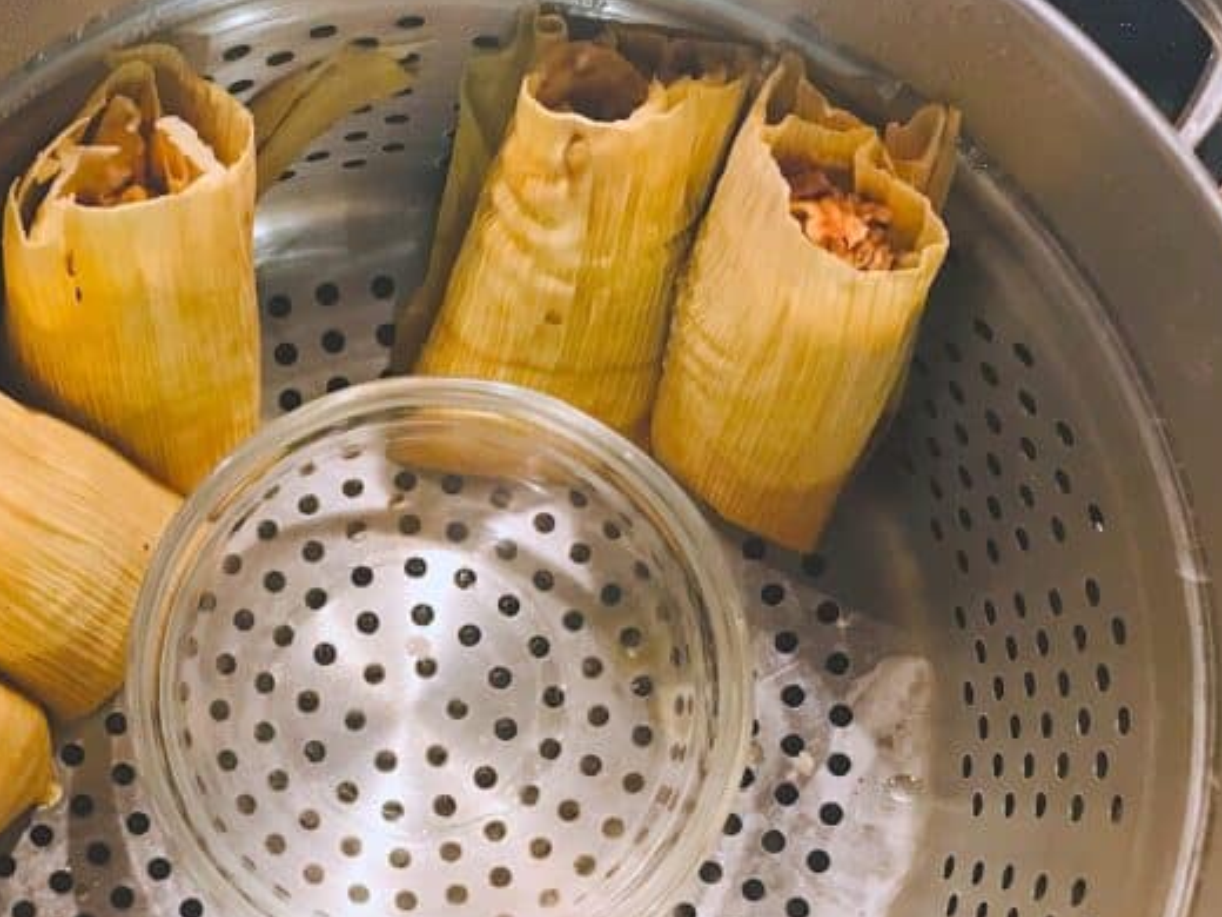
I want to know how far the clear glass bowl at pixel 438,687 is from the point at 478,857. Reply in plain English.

Roughly 1.6 inches.

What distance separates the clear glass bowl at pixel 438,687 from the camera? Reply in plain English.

It's roughly 23.9 inches from the lens.

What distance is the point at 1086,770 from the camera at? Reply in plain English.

That's 22.0 inches.

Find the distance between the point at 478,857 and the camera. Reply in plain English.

Estimated at 23.9 inches.

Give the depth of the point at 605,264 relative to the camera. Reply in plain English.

It's 22.0 inches away.

